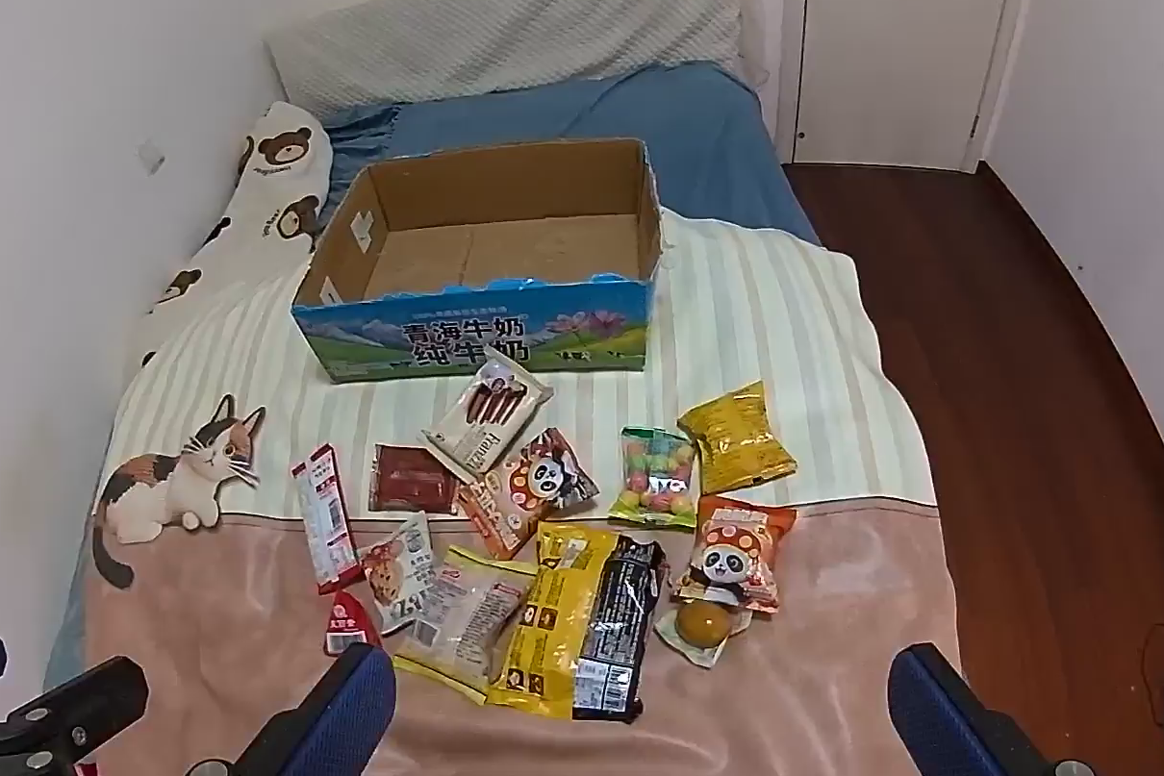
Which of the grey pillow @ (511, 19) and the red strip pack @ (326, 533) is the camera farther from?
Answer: The grey pillow
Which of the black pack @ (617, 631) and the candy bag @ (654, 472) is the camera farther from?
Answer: The candy bag
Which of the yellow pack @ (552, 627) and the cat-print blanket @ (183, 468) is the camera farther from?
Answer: The cat-print blanket
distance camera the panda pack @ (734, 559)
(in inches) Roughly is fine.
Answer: Approximately 18 inches
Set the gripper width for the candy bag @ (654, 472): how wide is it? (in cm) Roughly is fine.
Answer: Approximately 6 centimeters
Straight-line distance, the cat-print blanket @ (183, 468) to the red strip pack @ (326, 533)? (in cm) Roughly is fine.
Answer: Approximately 22 centimeters
